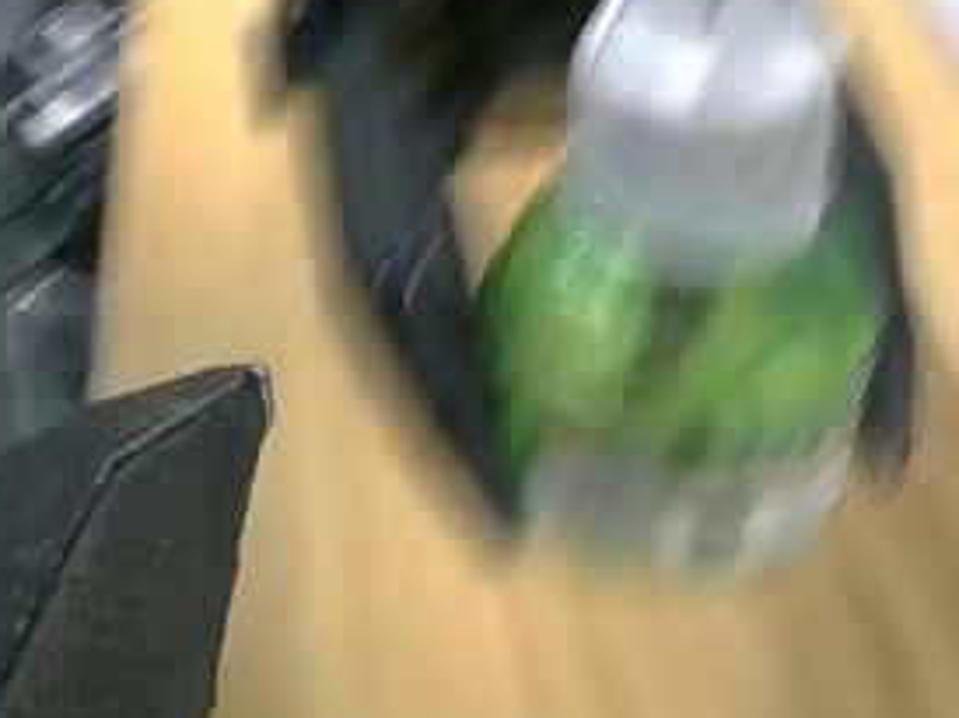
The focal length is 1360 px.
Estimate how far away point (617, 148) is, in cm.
13.2
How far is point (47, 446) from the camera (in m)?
0.080
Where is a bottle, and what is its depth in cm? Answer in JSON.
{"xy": [680, 302], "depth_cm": 13.8}
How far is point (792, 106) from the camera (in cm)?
12.6
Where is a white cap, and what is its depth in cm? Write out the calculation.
Location: (705, 85)
Edge pixels: (593, 22), (817, 22)
Apparent size = 817 - 593 = 224 px
Physical size ≈ 2.2 cm
Distance from the camera = focal length * physical size / apparent size = 1360 * 2.2 / 224 = 13.4 cm
